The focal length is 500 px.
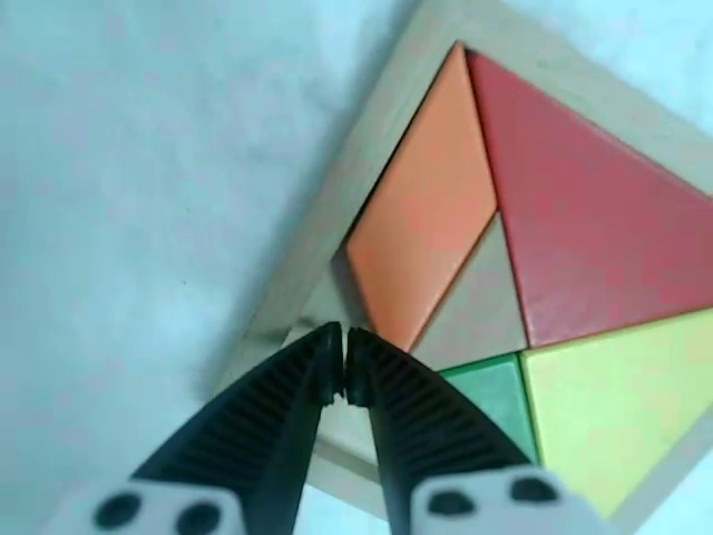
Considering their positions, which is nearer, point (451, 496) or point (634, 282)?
point (451, 496)

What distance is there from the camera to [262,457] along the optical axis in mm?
82

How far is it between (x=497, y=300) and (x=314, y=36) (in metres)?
0.070

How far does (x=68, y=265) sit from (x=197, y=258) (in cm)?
3.1

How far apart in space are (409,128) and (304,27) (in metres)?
0.030

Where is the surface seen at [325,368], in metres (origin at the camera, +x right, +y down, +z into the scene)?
(-0.010, 0.023, 0.113)

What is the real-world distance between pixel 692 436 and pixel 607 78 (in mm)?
91

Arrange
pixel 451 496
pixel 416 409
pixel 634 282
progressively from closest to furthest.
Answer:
pixel 451 496, pixel 416 409, pixel 634 282

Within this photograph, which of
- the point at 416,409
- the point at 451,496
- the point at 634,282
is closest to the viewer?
the point at 451,496

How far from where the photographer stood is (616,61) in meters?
0.105

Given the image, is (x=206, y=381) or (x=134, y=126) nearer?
(x=134, y=126)

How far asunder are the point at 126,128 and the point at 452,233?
2.95 inches

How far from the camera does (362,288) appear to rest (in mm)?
115

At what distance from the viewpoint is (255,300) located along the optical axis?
12.3 centimetres

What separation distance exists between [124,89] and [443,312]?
0.085 m

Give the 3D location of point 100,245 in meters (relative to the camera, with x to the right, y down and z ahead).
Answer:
(-0.063, -0.005, 0.119)

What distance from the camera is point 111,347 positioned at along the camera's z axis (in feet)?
0.419

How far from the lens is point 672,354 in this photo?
4.67 inches

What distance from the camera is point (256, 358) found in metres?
0.126

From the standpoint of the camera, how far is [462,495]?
2.81 inches

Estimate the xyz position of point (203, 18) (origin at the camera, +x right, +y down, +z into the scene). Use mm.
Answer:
(-34, -51, 103)

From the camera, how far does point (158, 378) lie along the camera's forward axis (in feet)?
0.428

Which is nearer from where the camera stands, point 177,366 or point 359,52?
point 359,52
